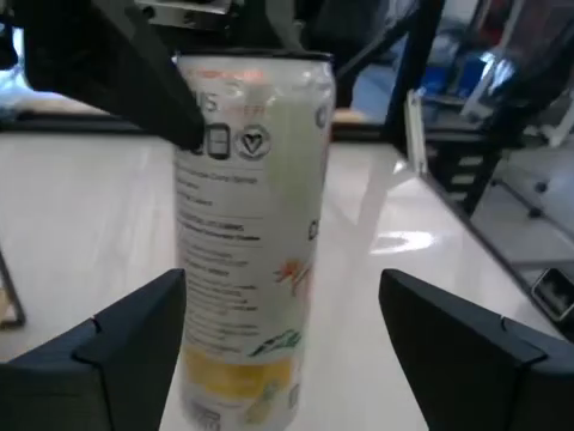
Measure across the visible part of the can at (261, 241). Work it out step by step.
True size ≈ 5.4 cm
Edge pixels: (177, 238), (316, 244)
Size in pixels = √((316 − 177)² + (244 − 238)²) = 139 px
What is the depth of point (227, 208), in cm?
13.4
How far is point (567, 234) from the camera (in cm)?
216.6
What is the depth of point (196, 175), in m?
0.14
